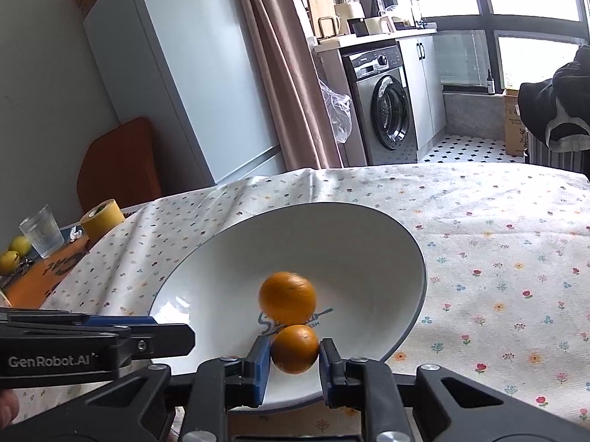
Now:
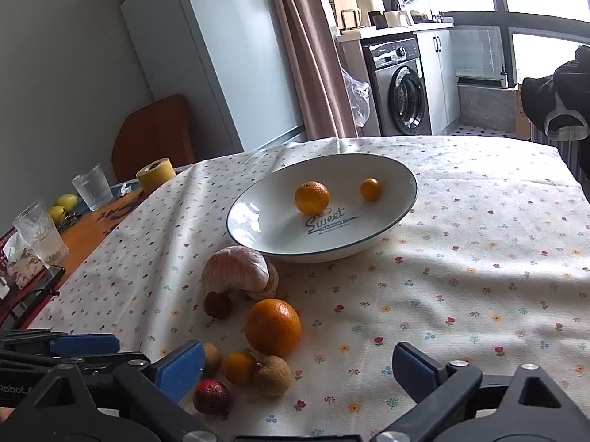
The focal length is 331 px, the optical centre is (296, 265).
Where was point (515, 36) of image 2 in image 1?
[501, 39]
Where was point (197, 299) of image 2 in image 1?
hidden
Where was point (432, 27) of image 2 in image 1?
[415, 33]
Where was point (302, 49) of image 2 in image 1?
[276, 63]
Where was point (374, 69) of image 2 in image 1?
[355, 80]
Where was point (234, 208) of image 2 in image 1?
[161, 296]
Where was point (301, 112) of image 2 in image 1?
[276, 132]
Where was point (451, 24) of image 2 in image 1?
[434, 29]
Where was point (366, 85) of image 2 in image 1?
[347, 97]
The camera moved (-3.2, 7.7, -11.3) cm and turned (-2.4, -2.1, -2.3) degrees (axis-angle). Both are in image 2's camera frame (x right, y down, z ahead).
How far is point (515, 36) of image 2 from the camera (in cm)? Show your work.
Match in image 1: (501, 39)
Lens distortion: too large to triangulate
Estimated depth: about 166.2 cm
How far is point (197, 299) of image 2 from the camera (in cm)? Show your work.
Match in image 1: hidden, so can't triangulate
Estimated depth: about 32.3 cm
